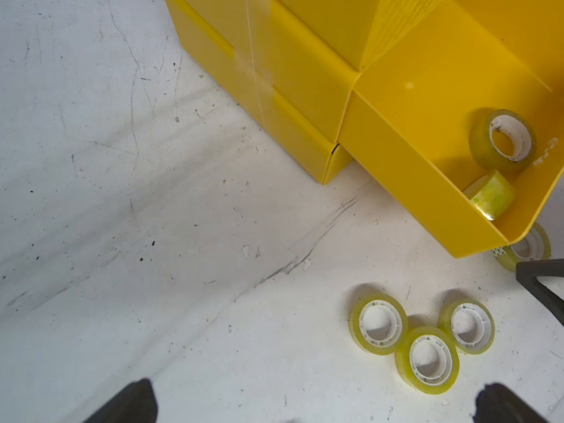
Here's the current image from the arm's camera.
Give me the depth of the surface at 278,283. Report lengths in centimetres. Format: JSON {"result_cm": 29.5}
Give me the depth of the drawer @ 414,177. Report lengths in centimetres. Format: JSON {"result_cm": 19.7}
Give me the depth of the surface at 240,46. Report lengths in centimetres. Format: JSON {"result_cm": 25.4}
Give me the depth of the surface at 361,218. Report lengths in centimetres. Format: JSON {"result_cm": 31.3}
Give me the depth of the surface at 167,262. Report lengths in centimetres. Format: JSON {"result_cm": 30.1}
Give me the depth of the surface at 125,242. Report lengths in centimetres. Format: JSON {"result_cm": 30.6}
